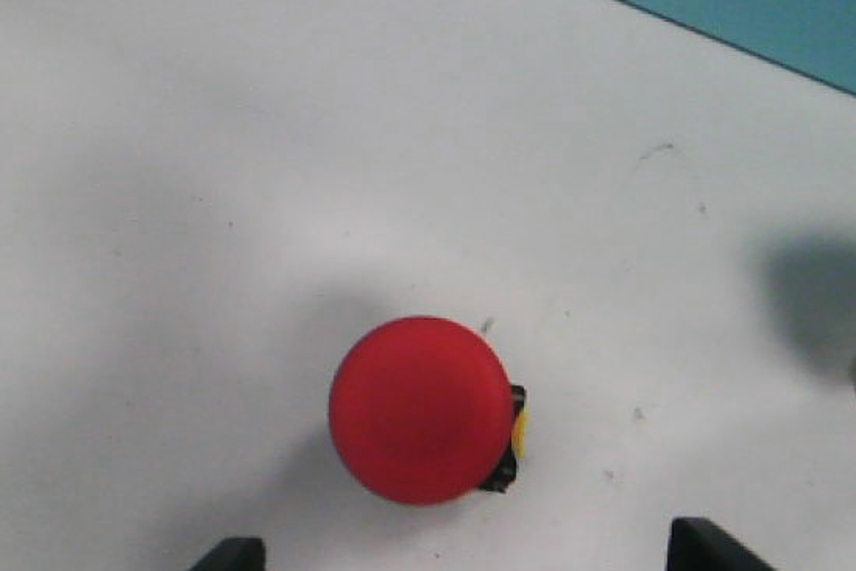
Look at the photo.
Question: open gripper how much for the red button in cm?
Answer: 3.8 centimeters

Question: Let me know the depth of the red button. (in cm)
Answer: 15.6 centimeters

